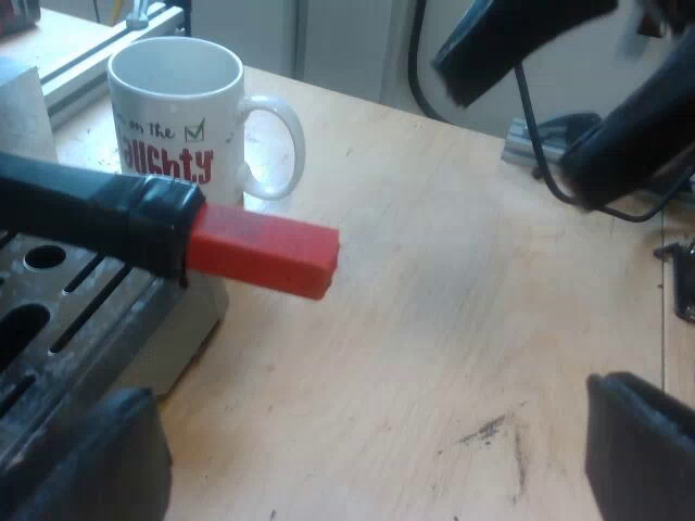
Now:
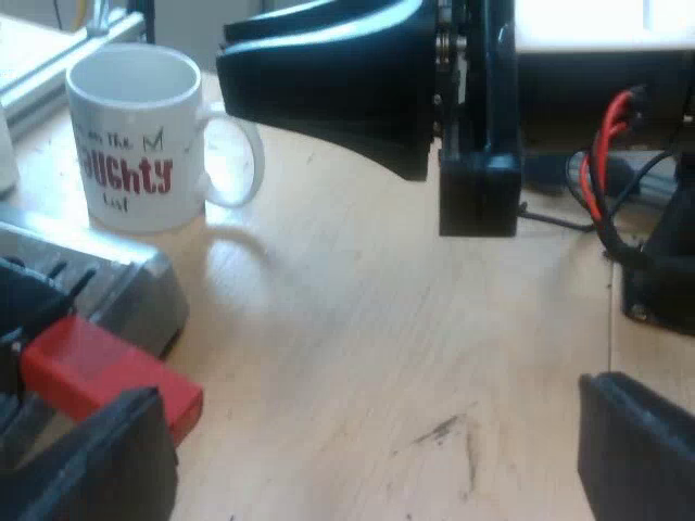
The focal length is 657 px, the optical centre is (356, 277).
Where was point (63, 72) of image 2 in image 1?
[103, 62]
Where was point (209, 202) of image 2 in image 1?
[247, 193]
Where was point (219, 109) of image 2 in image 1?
[261, 100]
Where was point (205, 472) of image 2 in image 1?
[245, 467]
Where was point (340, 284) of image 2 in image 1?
[381, 279]
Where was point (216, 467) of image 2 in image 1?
[256, 462]
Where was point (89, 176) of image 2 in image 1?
[129, 165]
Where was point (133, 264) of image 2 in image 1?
hidden
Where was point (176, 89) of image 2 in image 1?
[218, 80]
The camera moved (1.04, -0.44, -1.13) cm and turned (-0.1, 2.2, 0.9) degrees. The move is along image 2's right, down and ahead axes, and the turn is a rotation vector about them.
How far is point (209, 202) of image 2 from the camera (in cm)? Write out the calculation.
Match in image 1: (247, 193)
Lens distortion: small
Without the rotation = (247, 193) rotated by (0.1, -2.2, -0.9) degrees = (220, 193)
Parallax in x = 220 - 209 = 11 px
Pixels from centre = 220 - 356 = -136 px
Depth = (focal length * move right - pixels from centre * move ahead) / parallax = (657 * 1.04 - (-136) * (-1.13)) / 11 = (683.28 - 153.68) / 11 = 529.6 / 11 = 48.1 cm
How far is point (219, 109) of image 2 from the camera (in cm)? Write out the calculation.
Match in image 1: (261, 100)
Lens distortion: small
Without the rotation = (261, 100) rotated by (0.1, -2.2, -0.9) degrees = (232, 99)
Parallax in x = 232 - 219 = 13 px
Pixels from centre = 232 - 356 = -124 px
Depth = (focal length * move right - pixels from centre * move ahead) / parallax = (657 * 1.04 - (-124) * (-1.13)) / 13 = (683.28 - 140.12) / 13 = 543.16 / 13 = 41.8 cm
